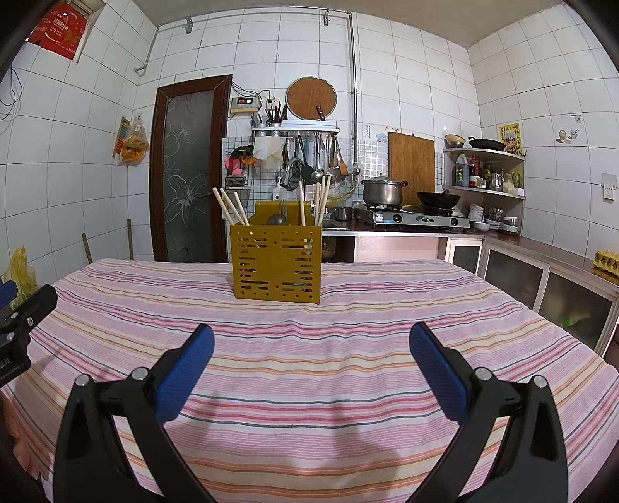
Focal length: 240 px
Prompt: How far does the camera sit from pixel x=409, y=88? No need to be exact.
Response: Around 1.50 meters.

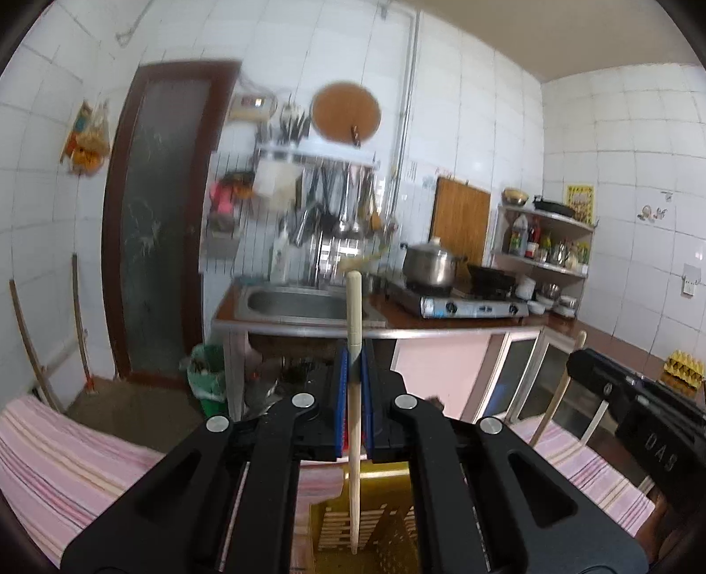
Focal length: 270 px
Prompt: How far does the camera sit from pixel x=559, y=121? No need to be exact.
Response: Around 1.45 meters.

